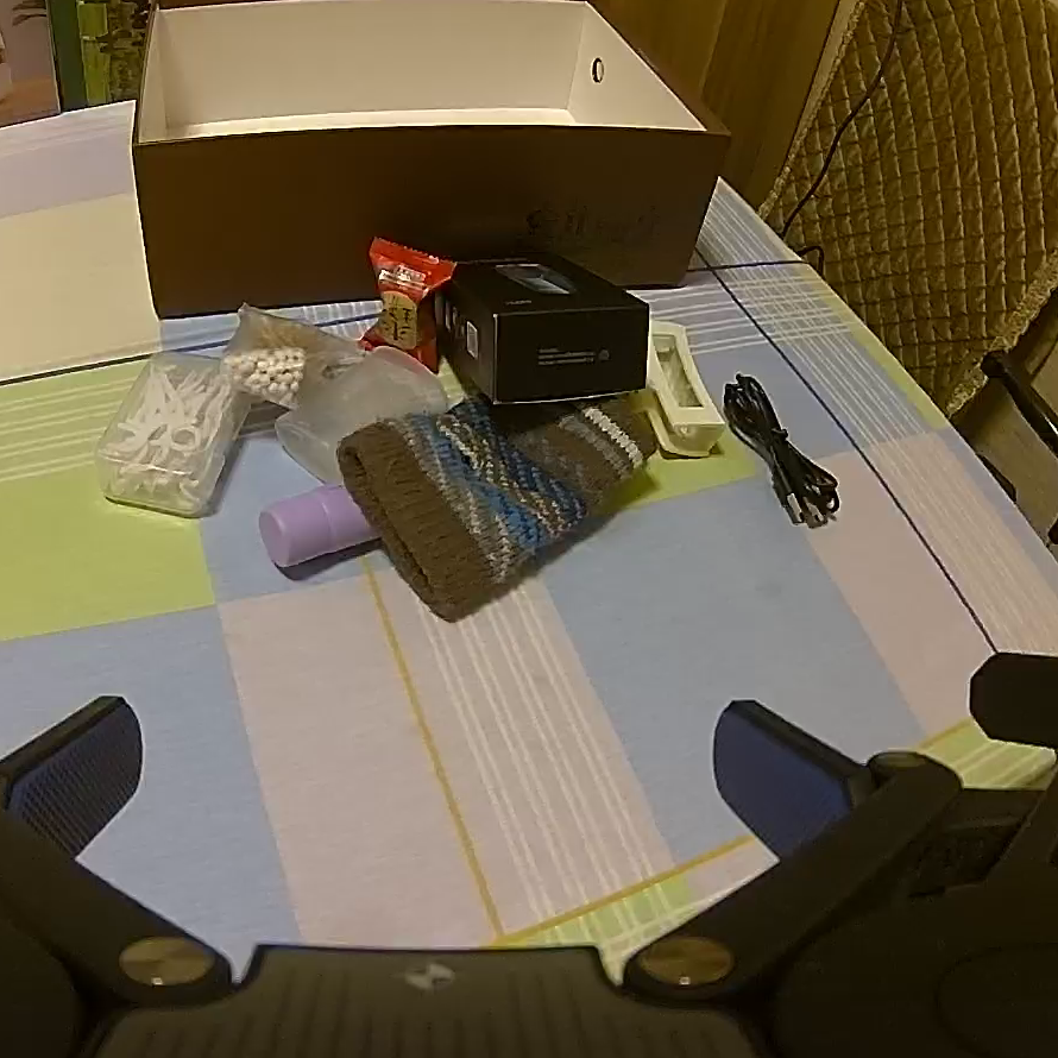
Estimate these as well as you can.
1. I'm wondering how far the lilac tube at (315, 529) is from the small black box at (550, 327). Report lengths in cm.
14.5cm
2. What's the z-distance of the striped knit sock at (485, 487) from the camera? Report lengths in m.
0.411m
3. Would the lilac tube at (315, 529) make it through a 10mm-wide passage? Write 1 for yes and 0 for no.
0
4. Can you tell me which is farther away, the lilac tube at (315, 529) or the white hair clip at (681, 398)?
the white hair clip
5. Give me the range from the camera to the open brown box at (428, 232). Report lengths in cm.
50.1cm
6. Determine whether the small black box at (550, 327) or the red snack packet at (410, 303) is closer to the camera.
the small black box
